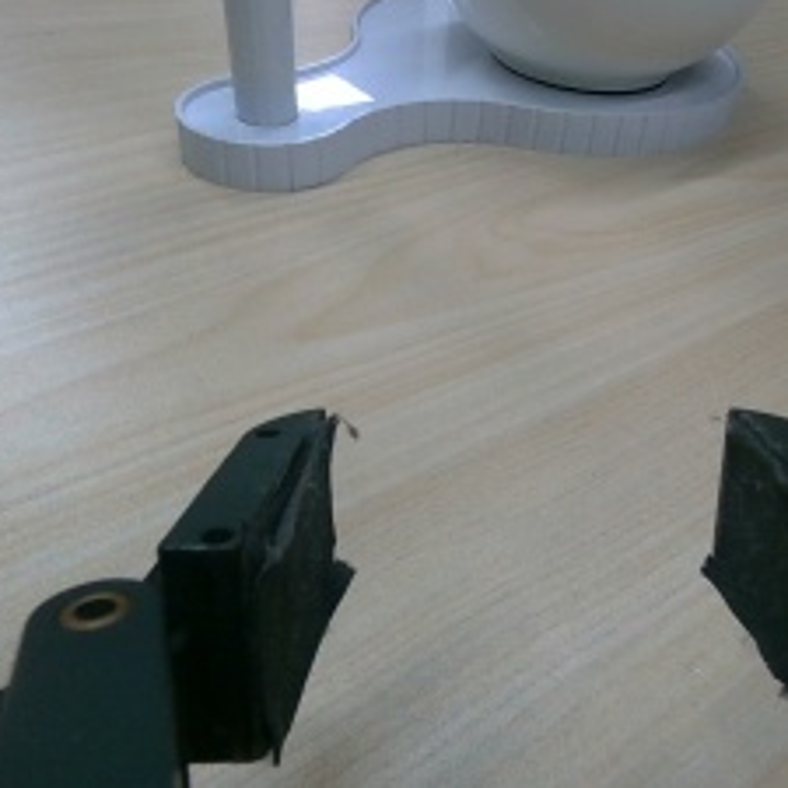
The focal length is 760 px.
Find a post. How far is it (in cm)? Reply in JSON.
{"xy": [257, 57], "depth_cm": 22.6}
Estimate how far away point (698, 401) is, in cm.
18.4
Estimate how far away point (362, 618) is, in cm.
13.2
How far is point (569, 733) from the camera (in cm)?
12.1
